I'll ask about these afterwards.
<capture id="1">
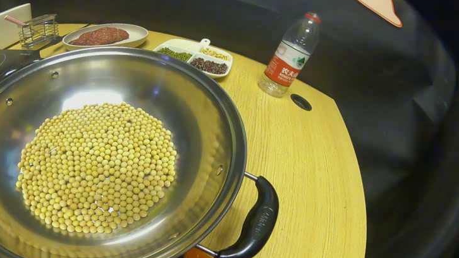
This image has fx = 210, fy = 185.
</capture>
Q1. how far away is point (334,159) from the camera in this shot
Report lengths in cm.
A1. 32.2

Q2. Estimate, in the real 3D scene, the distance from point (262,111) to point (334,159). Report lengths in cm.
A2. 15.9

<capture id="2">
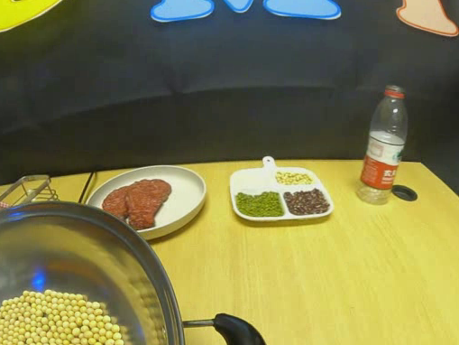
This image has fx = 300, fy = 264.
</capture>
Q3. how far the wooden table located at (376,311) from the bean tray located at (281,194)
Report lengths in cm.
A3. 25.4

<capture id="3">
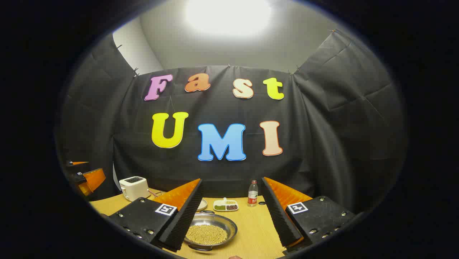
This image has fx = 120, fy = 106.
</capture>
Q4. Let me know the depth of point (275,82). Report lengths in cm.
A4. 103.8

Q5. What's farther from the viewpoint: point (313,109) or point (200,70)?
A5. point (200,70)

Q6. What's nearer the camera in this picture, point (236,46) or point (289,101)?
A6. point (289,101)

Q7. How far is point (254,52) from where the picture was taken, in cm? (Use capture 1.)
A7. 51.0

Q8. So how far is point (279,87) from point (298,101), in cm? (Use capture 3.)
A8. 26.0

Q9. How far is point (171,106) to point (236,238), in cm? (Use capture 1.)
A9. 16.5

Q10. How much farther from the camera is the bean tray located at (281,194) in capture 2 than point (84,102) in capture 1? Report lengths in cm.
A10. 27.2

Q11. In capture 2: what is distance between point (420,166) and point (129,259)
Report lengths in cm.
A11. 67.3

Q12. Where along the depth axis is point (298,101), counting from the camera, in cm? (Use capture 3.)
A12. 91.3

